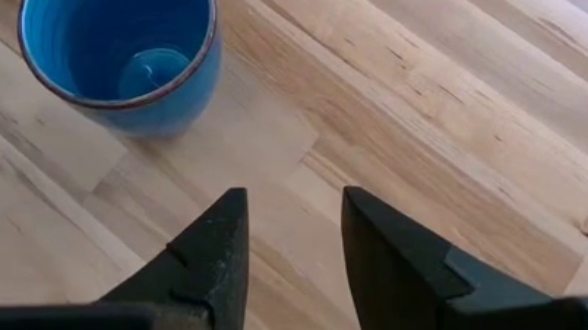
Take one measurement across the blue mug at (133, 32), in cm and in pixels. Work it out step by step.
True span ~ 8.7 cm
Opposite edges: (18, 32), (220, 32)
Span in the image = 220 - 18 = 202 px
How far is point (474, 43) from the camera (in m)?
0.318
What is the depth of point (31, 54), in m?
0.202
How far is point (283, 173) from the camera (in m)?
0.295
